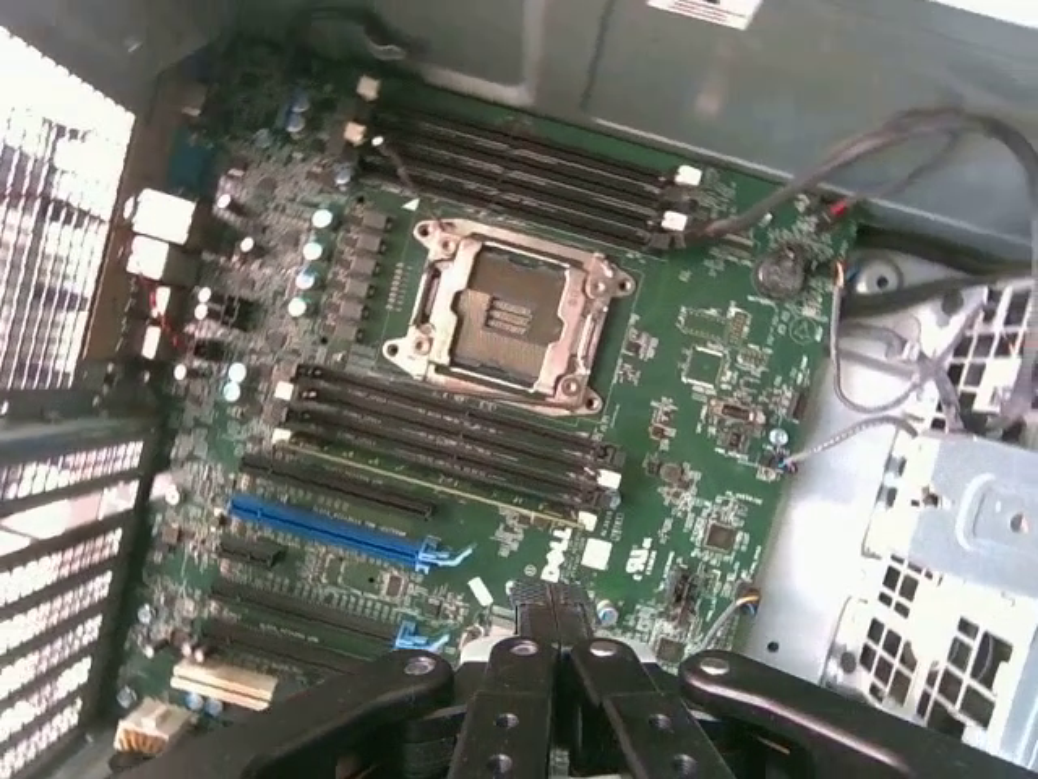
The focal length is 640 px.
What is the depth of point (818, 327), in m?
0.291
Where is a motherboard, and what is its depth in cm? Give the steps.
Position in the image: (466, 374)
Opposite edges: (169, 360), (776, 507)
Size in pixels = √((776 − 169)² + (507 − 360)²) = 625 px
Physical size ≈ 28.8 cm
Depth = focal length × physical size ÷ size in pixels = 640 × 28.8 ÷ 625 = 29.5 cm
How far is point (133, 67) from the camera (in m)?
0.232
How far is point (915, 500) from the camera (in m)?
0.217
